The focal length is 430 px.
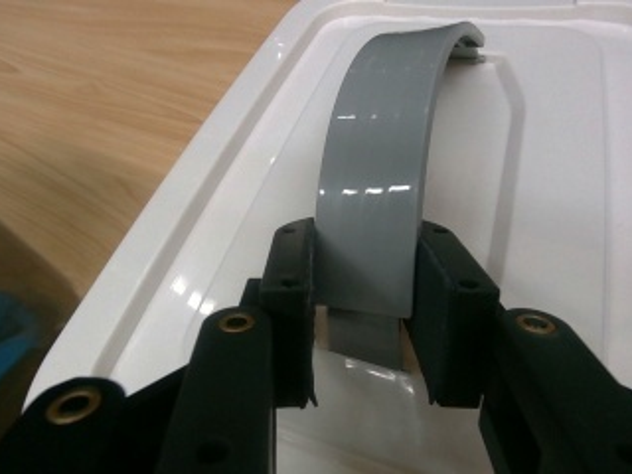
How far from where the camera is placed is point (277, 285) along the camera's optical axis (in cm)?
7.6

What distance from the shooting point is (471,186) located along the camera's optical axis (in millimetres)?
201

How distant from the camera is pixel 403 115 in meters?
0.106

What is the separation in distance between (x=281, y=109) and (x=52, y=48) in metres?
0.223

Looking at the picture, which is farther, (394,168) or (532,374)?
(394,168)

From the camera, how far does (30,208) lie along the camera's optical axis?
0.258 meters

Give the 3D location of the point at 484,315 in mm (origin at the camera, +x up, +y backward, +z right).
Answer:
(-13, -74, 29)

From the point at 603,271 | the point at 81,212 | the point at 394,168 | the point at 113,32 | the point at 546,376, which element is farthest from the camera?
the point at 113,32

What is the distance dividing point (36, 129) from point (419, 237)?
0.302m

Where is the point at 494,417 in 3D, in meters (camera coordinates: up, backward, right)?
(-0.030, -0.072, 0.030)

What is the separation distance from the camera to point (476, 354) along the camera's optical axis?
0.076 meters

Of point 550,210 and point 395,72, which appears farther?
point 550,210

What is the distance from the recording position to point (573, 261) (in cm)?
17.1

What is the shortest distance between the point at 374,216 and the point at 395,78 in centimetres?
4.3

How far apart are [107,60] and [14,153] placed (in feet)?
0.318

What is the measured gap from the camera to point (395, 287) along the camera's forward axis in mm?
96

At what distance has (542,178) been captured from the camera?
196 millimetres
